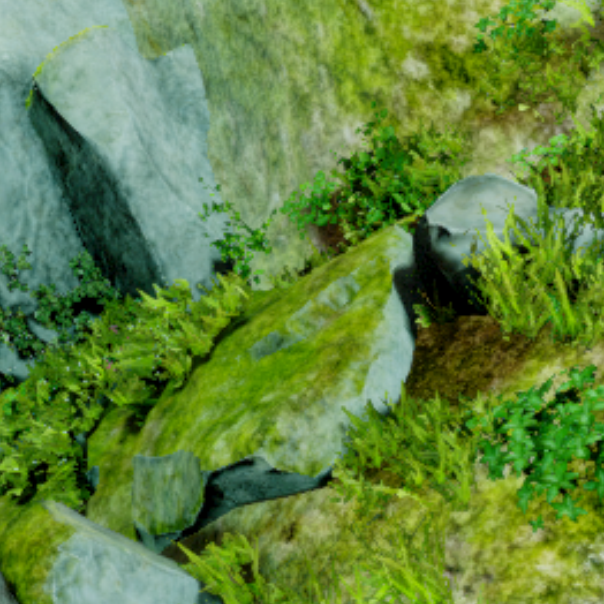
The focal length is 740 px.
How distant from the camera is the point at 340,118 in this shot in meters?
7.51

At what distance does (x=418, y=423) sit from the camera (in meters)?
3.91

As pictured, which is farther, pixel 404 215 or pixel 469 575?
pixel 404 215

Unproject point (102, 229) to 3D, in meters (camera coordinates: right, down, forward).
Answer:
(-2.20, -0.78, 7.85)

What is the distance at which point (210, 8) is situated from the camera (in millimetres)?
8063

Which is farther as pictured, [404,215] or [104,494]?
[404,215]

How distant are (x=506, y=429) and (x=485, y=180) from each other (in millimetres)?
1712

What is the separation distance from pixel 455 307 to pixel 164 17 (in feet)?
17.9

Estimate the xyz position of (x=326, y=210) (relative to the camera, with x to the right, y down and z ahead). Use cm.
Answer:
(16, -84, 739)

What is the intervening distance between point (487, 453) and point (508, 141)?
4081mm

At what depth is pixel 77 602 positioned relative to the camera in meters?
3.15

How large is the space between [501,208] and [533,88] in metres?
2.82

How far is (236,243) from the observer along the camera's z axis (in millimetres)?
7747

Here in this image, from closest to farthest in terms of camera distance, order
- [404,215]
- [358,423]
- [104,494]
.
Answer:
[358,423]
[104,494]
[404,215]

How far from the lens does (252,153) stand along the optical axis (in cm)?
807

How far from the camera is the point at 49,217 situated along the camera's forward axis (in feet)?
25.9

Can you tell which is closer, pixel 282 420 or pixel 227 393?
pixel 282 420

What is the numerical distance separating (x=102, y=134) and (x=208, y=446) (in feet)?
13.2

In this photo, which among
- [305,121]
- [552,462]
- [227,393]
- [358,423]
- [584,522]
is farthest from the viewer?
[305,121]

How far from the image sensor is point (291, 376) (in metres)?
4.54

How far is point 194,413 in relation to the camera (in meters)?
4.95

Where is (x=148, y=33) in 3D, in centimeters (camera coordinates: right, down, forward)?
(-177, -298, 834)

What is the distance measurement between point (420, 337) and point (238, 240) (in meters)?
3.50
